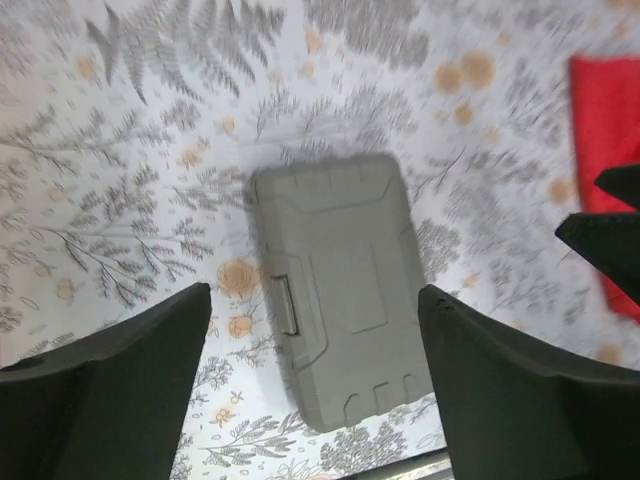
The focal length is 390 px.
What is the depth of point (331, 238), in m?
0.284
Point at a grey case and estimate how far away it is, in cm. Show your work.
Pixel: (336, 232)
Edge pixels: (323, 161), (370, 415)
Apparent span = √((370 - 323)² + (415 - 161)²) = 258 px
Physical span ≈ 19.1 cm
Depth = focal length × physical span / apparent span = 390 × 19.1 / 258 = 28.9 cm
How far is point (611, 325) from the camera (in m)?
0.441
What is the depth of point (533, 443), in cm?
7.0
